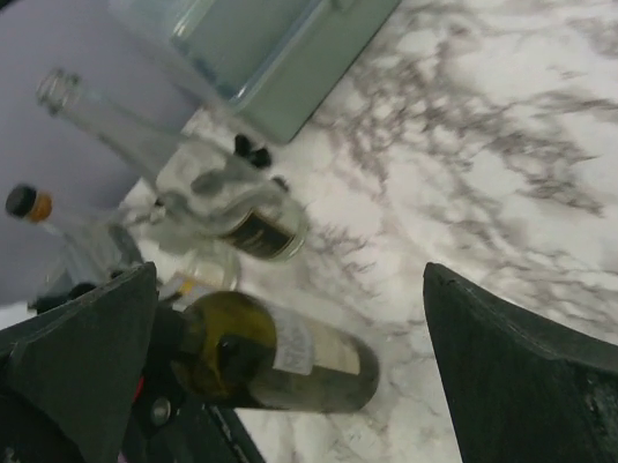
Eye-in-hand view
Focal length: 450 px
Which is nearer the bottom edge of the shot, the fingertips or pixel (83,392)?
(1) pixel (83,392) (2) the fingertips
(1)
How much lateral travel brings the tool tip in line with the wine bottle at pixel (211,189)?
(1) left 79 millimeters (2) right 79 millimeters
(1)
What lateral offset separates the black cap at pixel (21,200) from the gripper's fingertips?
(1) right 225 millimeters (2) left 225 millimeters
(2)
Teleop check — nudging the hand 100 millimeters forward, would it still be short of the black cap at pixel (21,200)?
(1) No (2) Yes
(2)
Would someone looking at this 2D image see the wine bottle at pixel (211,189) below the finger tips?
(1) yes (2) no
(2)
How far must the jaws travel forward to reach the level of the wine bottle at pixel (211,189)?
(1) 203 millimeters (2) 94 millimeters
(1)
